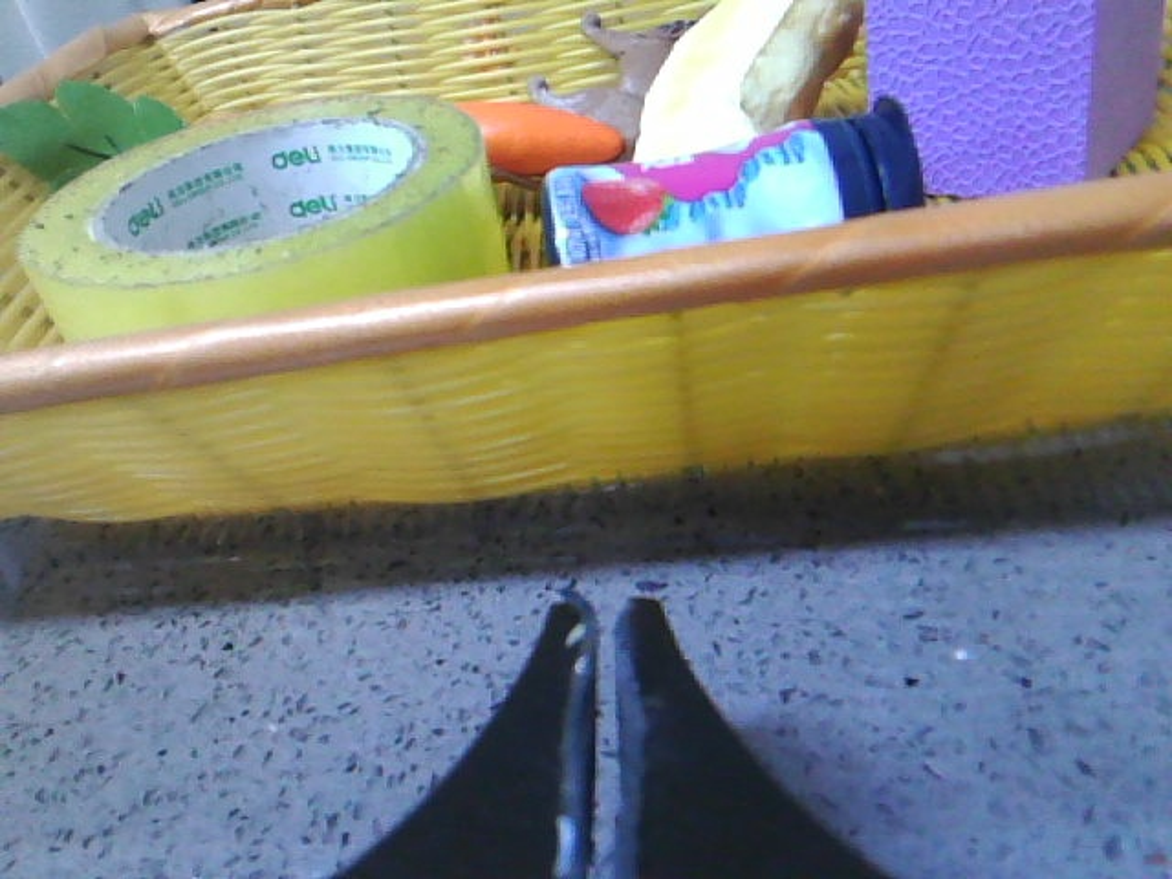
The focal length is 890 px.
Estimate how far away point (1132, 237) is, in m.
0.117
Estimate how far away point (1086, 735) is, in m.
0.138
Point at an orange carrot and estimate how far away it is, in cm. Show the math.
Position in the image: (531, 138)
Opposite edges: (537, 173), (541, 104)
Span in pixels = sqrt((541 - 537)**2 + (173 - 104)**2) = 69 px
Real span ~ 2.2 cm
Depth = focal length * real span / span in pixels = 890 * 2.2 / 69 = 28.4 cm
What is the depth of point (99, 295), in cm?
18.5
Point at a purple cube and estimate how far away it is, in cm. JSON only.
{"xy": [1022, 92], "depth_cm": 23.2}
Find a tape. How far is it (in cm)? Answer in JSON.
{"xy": [270, 209], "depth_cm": 26.7}
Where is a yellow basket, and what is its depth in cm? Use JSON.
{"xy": [991, 319], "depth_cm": 13.6}
